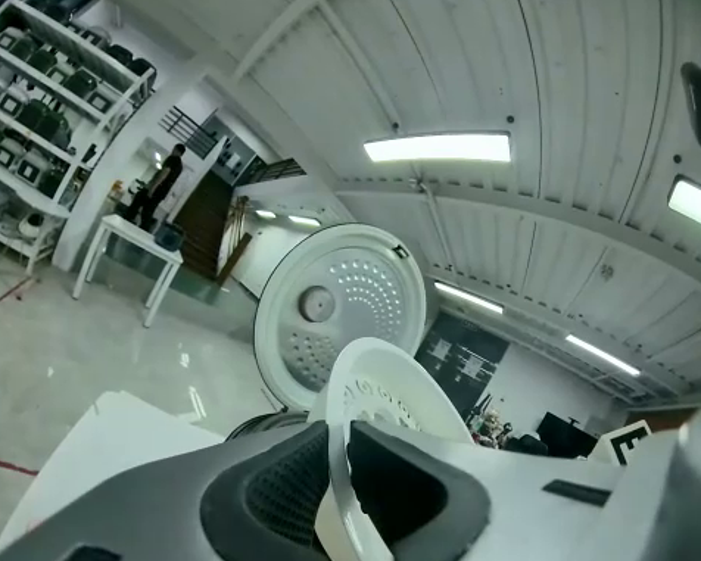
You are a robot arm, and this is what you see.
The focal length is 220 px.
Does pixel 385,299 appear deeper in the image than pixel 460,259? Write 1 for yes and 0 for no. 0
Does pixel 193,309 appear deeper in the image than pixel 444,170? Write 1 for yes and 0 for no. 1
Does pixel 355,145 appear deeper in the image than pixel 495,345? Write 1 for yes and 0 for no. 0
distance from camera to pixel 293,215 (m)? 4.52
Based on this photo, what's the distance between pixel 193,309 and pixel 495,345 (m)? 5.22
